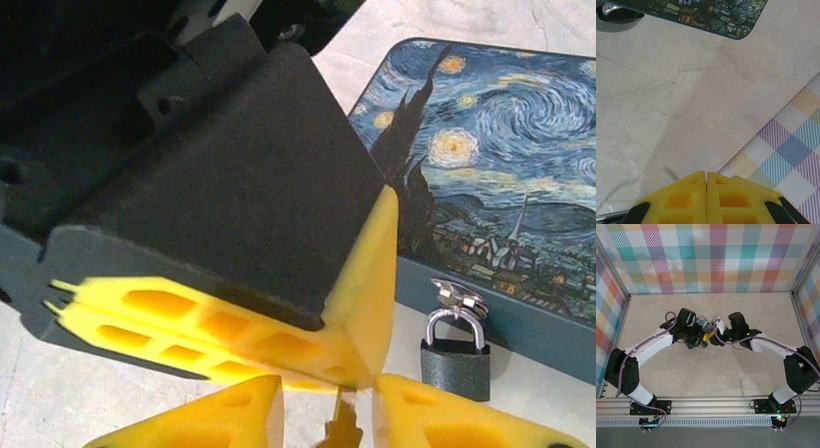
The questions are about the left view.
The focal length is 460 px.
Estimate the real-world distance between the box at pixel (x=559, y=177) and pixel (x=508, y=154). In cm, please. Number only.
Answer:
2.3
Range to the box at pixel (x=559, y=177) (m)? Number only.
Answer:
0.183
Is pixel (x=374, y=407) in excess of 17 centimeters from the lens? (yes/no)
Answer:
No.
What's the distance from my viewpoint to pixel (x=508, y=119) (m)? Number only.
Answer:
0.206
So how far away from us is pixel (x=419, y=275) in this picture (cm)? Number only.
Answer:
19.6
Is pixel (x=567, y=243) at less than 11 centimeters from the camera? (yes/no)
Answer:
No.
